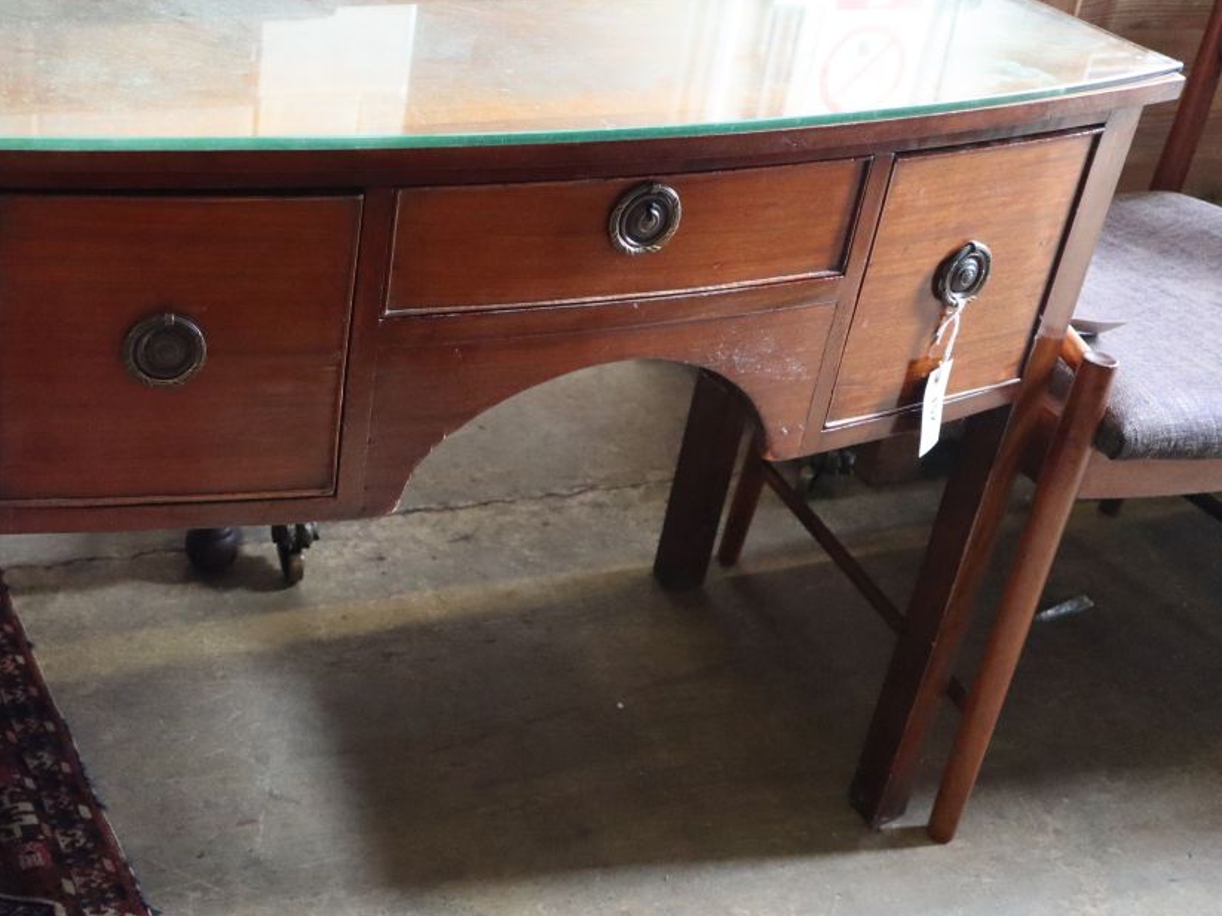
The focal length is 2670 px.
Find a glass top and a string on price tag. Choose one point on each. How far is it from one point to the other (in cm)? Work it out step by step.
Glass top: at (416, 30), depth ≈ 206.8 cm
String on price tag: at (940, 374), depth ≈ 225.8 cm
Difference in the image plane ≈ 51.3 cm
Depth difference = 225.8 − 206.8 = 19.0 cm
Total distance = √(difference in the image plane² + depth difference²) = √(51.3² + 19.0²) = 54.7 cm
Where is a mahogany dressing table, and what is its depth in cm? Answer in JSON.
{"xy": [407, 190], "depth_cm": 194.3}
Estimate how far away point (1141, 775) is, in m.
2.740
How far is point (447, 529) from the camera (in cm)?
302.1
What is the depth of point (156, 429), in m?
1.978
